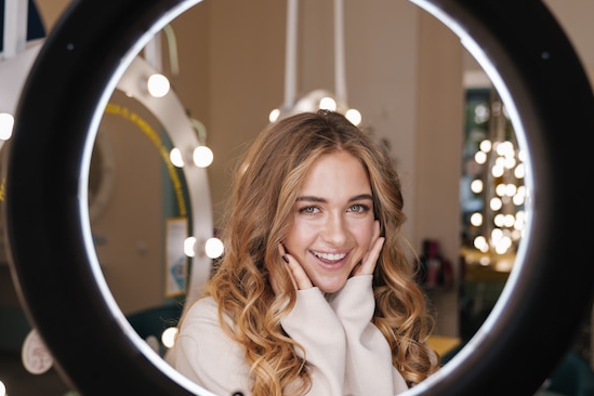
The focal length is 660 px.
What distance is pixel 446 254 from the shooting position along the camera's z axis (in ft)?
8.95

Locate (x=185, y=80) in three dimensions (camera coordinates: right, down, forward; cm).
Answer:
(-42, -44, 251)

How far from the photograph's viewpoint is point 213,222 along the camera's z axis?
1511 millimetres

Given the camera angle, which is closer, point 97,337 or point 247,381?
point 97,337

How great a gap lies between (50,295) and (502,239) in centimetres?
188

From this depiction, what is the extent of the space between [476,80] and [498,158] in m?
0.32

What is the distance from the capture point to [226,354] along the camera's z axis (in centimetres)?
75

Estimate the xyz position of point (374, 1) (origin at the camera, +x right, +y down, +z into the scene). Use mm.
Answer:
(320, -807, 2725)

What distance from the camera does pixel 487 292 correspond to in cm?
254

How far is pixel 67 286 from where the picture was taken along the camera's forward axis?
1.11 feet

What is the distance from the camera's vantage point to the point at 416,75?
8.92 feet

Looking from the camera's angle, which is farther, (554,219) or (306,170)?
(306,170)

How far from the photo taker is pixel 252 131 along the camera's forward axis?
266 centimetres

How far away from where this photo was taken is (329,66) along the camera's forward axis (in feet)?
9.40

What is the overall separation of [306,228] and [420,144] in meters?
2.04

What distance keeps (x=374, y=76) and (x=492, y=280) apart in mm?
960

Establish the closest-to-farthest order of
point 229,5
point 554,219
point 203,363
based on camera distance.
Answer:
point 554,219 < point 203,363 < point 229,5

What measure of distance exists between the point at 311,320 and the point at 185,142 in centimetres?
71

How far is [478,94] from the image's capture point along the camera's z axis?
255cm

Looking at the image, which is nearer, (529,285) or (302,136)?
(529,285)

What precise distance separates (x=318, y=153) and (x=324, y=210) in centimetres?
7

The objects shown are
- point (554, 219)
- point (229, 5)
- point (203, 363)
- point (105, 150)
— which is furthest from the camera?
point (229, 5)

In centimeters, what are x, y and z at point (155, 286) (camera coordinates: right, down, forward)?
(-44, 28, 207)
